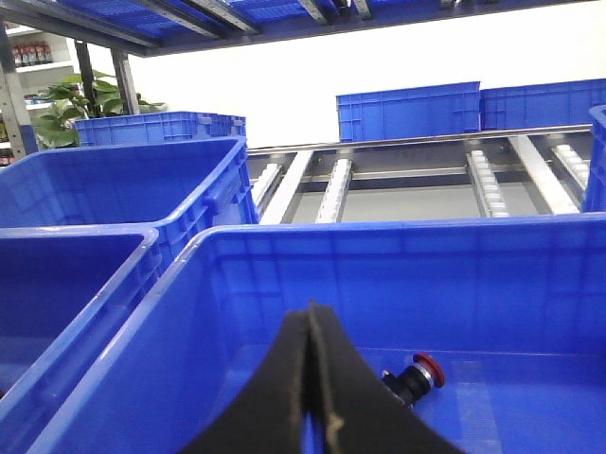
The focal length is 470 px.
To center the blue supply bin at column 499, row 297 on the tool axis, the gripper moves 19 cm right and 17 cm down.
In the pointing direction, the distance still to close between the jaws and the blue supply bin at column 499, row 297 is 31 cm.
